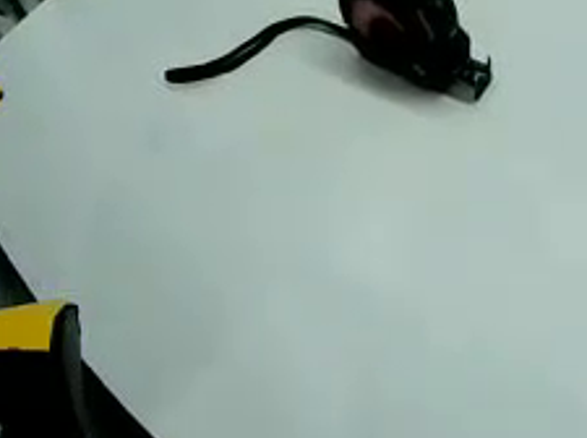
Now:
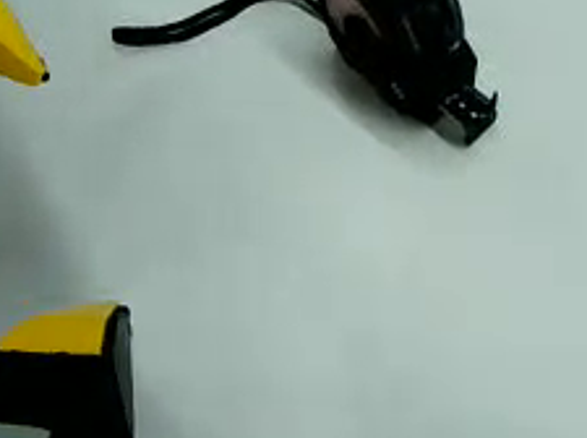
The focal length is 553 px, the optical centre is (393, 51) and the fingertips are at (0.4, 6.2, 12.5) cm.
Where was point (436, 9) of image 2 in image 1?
[440, 3]
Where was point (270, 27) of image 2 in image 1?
[302, 47]
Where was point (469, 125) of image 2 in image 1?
[475, 86]
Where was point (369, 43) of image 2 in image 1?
[393, 38]
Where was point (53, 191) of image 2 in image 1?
[136, 213]
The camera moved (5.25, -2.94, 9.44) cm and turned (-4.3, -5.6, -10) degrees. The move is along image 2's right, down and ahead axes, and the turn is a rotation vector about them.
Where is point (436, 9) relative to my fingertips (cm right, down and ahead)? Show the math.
In image 1: (440, 3)
Lens distortion: small
Without the rotation = (440, 3) rotated by (4.3, 5.6, 10) degrees = (507, -26)
Shift in x = 507 − 436 = 71 px
Pixels from centre = 507 − 393 = 114 px
Depth = (focal length × move right − pixels from centre × move ahead) ÷ shift = (553 × 5.25 − 114 × 9.44) ÷ 71 = (2903.25 − 1076.16) ÷ 71 = 1827.09 ÷ 71 = 25.7 cm
Right of the camera = (x − centre x) × depth ÷ focal length = (436 − 393) × 25.7 ÷ 553 = 2.0 cm
Down from the camera = (y − centre y) × depth ÷ focal length = (9 − 51) × 25.7 ÷ 553 = -2.0 cm
From the fingertips = (right, down, depth) − fingertips = (2.0, -2.0, 25.7) − (0.4, 6.2, 12.5) = (1.6, -8.2, 13.2) cm
Between the fingers? no
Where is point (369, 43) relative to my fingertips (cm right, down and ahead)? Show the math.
In image 1: (393, 38)
Lens distortion: small
Without the rotation = (393, 38) rotated by (4.3, 5.6, 10) degrees = (453, 1)
Shift in x = 453 − 369 = 84 px
Pixels from centre = 453 − 393 = 60 px
Depth = (focal length × move right − pixels from centre × move ahead) ÷ shift = (553 × 5.25 − 60 × 9.44) ÷ 84 = (2903.25 − 566.4) ÷ 84 = 2336.85 ÷ 84 = 27.8 cm
Right of the camera = (x − centre x) × depth ÷ focal length = (369 − 393) × 27.8 ÷ 553 = -1.2 cm
Down from the camera = (y − centre y) × depth ÷ focal length = (43 − 51) × 27.8 ÷ 553 = -0.4 cm
From the fingertips = (right, down, depth) − fingertips = (-1.2, -0.4, 27.8) − (0.4, 6.2, 12.5) = (-1.6, -6.6, 15.3) cm
Between the fingers? no
